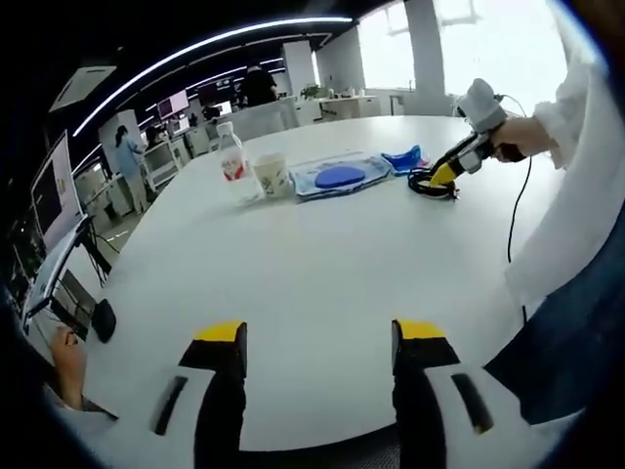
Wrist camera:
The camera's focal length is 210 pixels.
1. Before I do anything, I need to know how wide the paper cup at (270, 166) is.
0.059 metres
